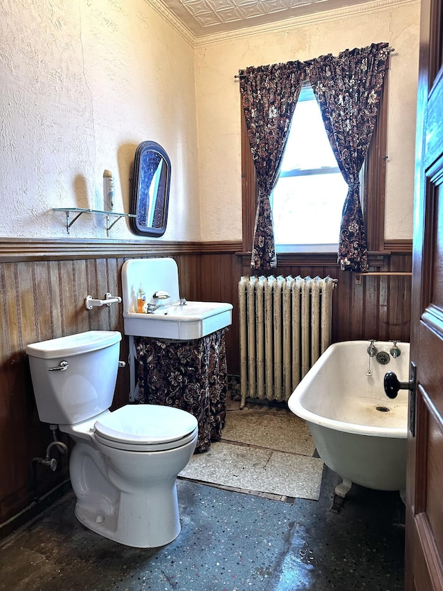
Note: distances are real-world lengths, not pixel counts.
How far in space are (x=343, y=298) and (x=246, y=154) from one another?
1.32 metres

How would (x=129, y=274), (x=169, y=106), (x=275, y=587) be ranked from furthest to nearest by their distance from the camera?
(x=169, y=106) > (x=129, y=274) > (x=275, y=587)

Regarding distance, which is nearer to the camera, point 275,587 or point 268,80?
point 275,587

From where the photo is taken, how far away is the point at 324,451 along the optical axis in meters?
1.67

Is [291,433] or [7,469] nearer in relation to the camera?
[7,469]

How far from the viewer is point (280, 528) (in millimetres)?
1701

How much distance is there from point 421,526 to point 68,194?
1.93 meters

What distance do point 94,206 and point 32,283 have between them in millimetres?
601

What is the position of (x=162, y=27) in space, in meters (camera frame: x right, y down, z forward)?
(-0.40, -1.83, 2.73)

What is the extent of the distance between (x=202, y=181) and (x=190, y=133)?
0.38 meters

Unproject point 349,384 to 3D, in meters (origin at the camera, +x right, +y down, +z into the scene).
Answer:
(0.89, 0.62, 2.77)

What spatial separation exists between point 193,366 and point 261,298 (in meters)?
0.87

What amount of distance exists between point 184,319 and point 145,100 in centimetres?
147

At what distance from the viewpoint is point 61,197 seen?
195 centimetres

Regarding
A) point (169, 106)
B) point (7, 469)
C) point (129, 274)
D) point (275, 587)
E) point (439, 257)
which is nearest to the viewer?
point (439, 257)

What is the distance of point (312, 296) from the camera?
2.78 m

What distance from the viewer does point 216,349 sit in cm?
248

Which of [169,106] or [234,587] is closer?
[234,587]

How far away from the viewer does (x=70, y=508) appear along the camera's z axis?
6.13ft

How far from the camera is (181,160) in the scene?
9.96 ft

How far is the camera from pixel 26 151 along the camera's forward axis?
1.76 metres

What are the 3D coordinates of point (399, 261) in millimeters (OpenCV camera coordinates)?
(1237, -235, 2783)

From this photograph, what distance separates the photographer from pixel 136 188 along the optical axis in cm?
243
